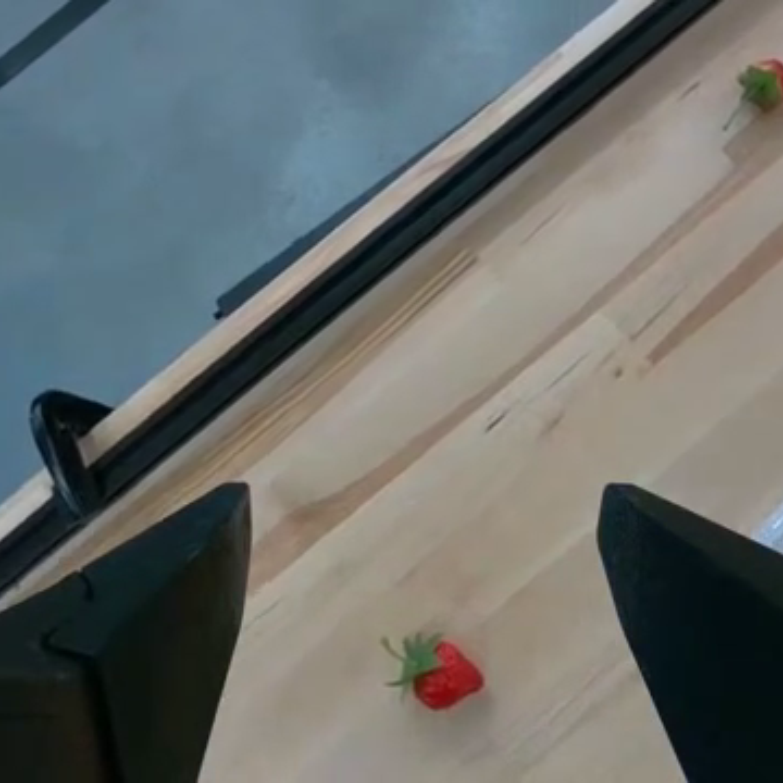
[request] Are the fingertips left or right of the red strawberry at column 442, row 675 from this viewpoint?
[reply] Left
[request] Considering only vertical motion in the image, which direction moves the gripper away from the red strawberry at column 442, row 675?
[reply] Up
